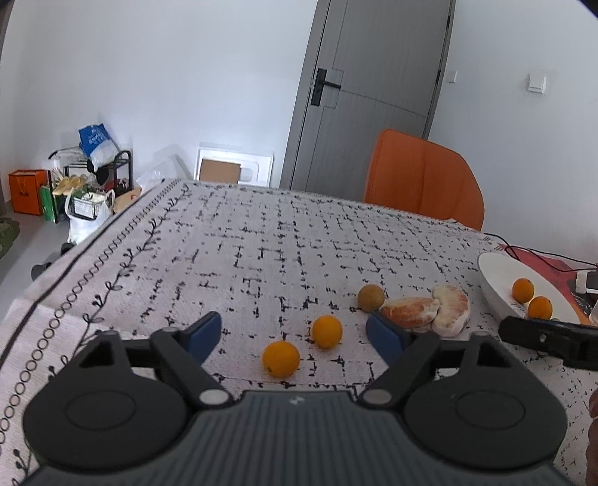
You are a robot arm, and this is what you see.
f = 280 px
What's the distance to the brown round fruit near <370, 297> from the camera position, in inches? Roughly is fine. It's 10 inches away.
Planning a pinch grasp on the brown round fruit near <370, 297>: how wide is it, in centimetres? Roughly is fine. 3 centimetres, roughly.
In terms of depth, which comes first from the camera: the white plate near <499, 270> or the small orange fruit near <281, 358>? That's the small orange fruit.
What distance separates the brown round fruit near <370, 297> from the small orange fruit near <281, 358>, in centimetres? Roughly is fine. About 11 centimetres, straight-line.
